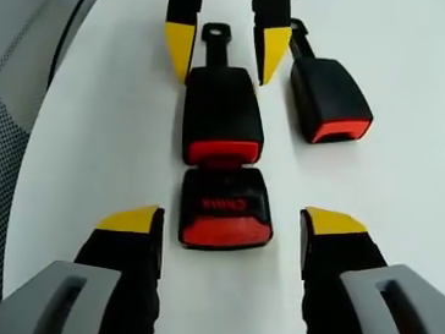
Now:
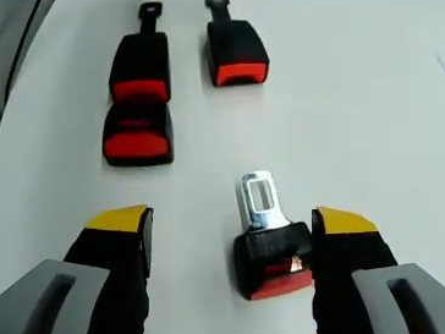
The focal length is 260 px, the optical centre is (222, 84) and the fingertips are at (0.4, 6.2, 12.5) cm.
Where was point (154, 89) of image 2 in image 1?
[244, 152]
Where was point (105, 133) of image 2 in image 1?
[183, 215]
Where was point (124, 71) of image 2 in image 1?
[199, 120]
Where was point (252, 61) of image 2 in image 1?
[357, 118]
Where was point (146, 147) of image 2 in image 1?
[241, 235]
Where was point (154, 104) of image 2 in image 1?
[241, 168]
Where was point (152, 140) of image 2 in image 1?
[249, 227]
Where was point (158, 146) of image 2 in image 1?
[257, 234]
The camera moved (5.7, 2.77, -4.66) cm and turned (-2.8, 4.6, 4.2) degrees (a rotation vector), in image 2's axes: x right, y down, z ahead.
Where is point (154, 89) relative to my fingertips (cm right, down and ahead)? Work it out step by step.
In image 1: (244, 152)
Lens distortion: small
Corrected for the turn = (244, 152) rotated by (2.8, -4.6, -4.2) degrees = (227, 137)
Shift in x = 227 - 154 = 73 px
Pixels from centre = 227 - 222 = 5 px
Depth = (focal length * move right - pixels from centre * move ahead) / shift = (260 * 5.7 - 5 * (-4.66)) / 73 = (1482 - (-23.3)) / 73 = 1505.3 / 73 = 20.6 cm
Right of the camera: about -5.5 cm
Down from the camera: about 0.5 cm
From the fingertips = (right, down, depth) - fingertips = (-5.5, 0.5, 20.6) - (0.4, 6.2, 12.5) = (-5.9, -5.7, 8.1) cm
Would closing now pinch that exact spot? no
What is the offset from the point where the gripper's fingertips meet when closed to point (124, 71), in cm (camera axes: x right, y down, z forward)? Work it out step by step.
In image 1: (199, 120)
Lens distortion: too large to triangulate
Depth by eye: about 19.6 cm
Right of the camera: about -7.8 cm
Down from the camera: about -1.0 cm
From the fingertips = (right, down, depth) - fingertips = (-7.8, -1.0, 19.6) - (0.4, 6.2, 12.5) = (-8.2, -7.2, 7.1) cm
Would closing now pinch that exact spot? no
